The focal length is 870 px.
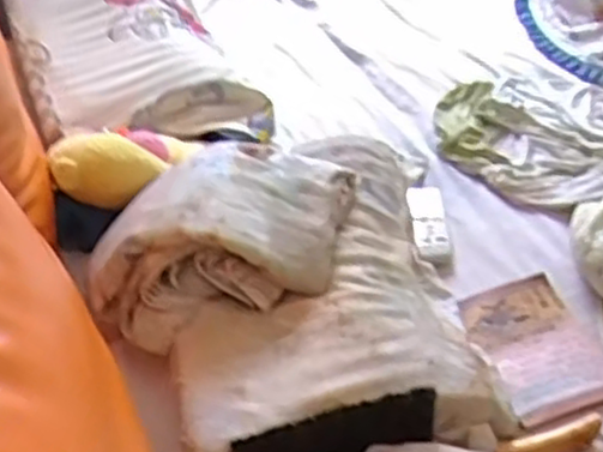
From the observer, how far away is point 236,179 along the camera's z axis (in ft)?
3.836

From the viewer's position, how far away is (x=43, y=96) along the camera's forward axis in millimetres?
1506

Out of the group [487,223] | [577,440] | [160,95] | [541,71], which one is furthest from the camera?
[541,71]

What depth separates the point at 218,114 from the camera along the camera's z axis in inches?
58.69

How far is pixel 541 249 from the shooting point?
4.007 feet

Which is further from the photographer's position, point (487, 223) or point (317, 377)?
point (487, 223)

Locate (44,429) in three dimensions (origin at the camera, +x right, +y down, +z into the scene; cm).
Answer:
(-18.4, 14.6, 62.0)

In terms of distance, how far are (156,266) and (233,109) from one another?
0.496 metres

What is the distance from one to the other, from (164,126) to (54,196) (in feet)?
0.899

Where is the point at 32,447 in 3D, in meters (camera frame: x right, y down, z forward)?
(-0.183, 0.151, 0.589)

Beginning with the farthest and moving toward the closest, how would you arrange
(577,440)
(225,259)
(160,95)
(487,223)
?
(160,95) → (487,223) → (225,259) → (577,440)

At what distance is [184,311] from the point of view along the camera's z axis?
1.095 meters

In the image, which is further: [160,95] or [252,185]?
[160,95]

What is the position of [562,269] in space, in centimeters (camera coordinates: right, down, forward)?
(36.3, 6.0, 119.9)

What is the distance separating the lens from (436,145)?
4.655ft

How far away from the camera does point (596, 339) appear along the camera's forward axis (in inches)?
42.89

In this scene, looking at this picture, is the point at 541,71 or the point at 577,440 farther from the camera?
the point at 541,71

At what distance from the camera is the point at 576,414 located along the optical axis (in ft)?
3.298

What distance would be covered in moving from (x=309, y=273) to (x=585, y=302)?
0.380m

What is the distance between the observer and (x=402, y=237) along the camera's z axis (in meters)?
1.218

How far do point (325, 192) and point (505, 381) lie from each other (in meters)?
0.345

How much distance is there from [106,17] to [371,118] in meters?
0.541

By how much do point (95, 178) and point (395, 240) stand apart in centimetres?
43.2
